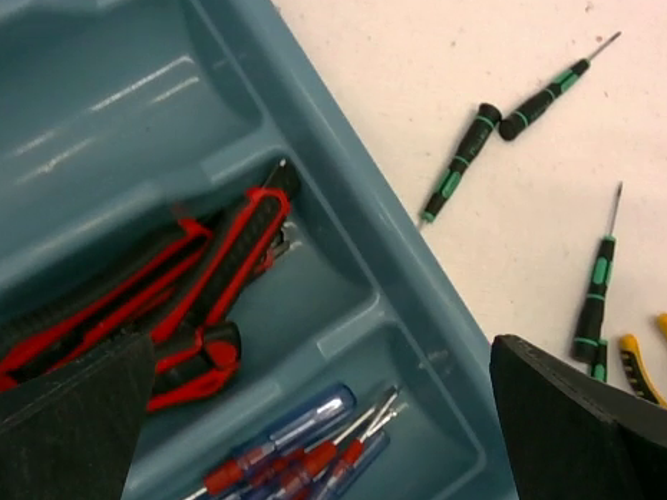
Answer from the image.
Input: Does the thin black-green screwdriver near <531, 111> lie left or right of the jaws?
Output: right
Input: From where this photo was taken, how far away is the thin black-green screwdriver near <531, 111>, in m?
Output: 0.413 m
